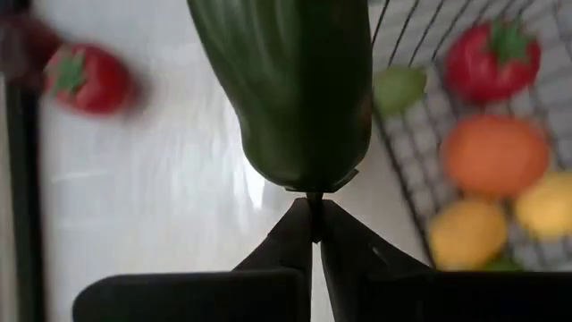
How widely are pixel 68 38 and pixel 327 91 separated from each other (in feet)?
1.198

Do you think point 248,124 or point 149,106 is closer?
point 248,124

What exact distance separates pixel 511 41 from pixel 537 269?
8.51 inches

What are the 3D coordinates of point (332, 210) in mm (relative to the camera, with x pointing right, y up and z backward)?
(14, -15, -94)

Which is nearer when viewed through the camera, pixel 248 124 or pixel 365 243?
pixel 365 243

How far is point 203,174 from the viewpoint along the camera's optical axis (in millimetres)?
303

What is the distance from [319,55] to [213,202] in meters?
0.249

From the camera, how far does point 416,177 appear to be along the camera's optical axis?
11.34 inches

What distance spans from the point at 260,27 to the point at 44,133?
35.2cm

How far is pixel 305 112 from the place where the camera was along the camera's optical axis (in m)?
0.086

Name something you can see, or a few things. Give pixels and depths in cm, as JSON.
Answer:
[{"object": "long dark green vegetable", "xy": [286, 80], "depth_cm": 8.1}]

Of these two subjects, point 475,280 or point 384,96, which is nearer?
point 475,280

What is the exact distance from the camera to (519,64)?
0.746 ft

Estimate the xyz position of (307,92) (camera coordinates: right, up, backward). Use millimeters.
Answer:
(5, 20, -83)

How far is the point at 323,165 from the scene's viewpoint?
3.77 inches

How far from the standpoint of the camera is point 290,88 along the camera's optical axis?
8.2cm

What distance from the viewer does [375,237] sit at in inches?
2.95

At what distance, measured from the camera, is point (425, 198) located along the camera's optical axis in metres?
0.287
